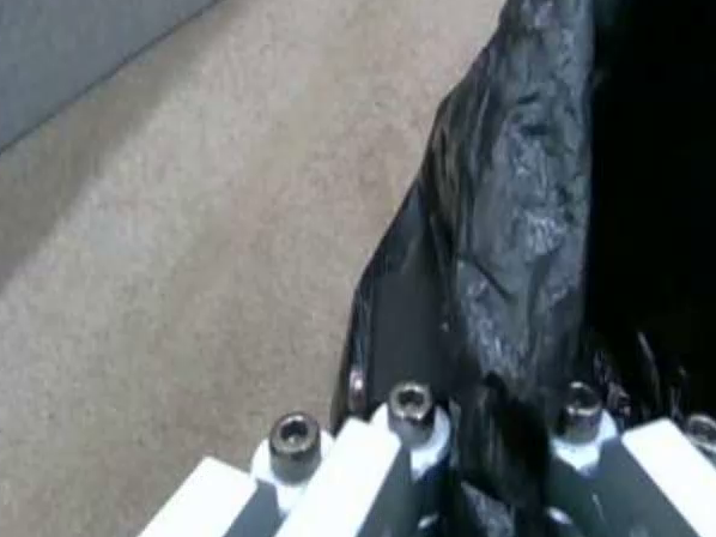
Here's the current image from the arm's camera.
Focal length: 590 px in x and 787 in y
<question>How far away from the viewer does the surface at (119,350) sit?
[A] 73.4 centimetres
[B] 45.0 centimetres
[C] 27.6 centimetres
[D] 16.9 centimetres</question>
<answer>B</answer>
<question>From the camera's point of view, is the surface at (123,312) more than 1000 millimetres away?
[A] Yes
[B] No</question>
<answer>B</answer>
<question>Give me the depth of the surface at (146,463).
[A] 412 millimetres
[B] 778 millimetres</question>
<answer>A</answer>
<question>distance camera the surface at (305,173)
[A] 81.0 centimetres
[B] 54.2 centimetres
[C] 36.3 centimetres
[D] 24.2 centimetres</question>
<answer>B</answer>
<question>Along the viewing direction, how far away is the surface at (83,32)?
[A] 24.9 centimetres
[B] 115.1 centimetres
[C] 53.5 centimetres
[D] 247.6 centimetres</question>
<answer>C</answer>
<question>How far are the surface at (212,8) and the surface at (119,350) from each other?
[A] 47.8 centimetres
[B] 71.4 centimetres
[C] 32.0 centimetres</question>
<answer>C</answer>
